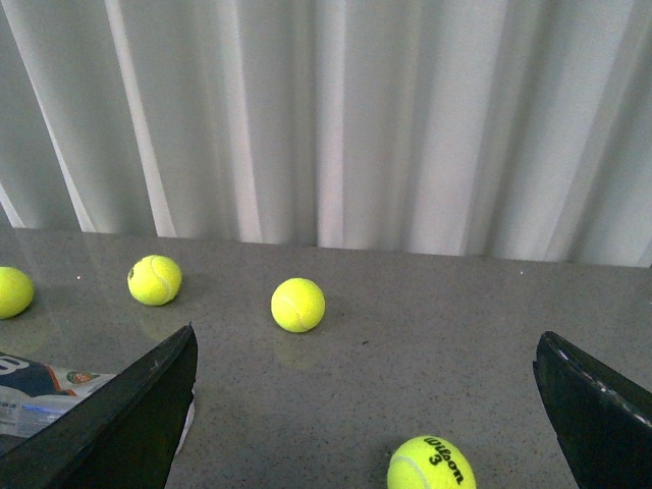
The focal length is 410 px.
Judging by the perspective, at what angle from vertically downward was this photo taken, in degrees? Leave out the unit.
61
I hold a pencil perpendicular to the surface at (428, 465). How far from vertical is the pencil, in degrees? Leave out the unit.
12
